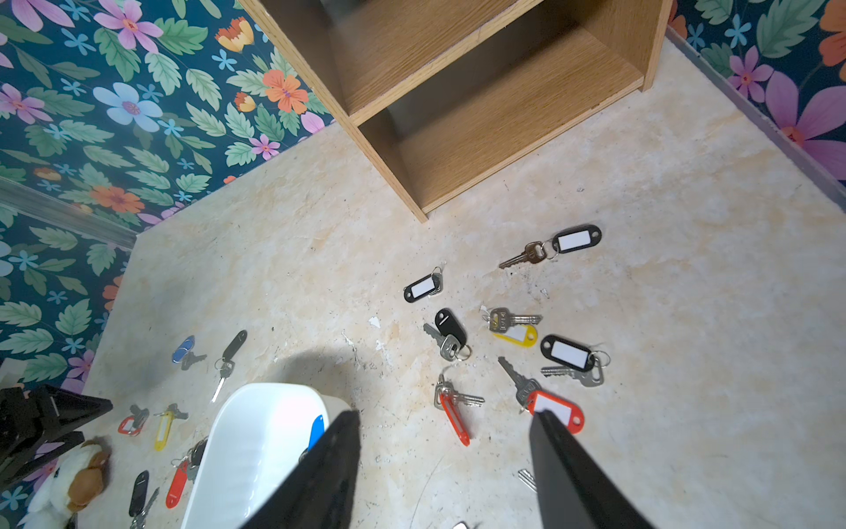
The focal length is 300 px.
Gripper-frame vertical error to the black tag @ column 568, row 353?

11.0 centimeters down

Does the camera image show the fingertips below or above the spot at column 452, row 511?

Above

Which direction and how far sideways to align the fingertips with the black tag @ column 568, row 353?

12.2 centimeters right

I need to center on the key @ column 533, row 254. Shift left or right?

Right

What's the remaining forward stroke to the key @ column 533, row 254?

23.4 centimeters

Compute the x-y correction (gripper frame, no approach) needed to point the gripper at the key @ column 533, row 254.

10.6 centimeters right, 5.5 centimeters down

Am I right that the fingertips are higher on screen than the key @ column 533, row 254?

No

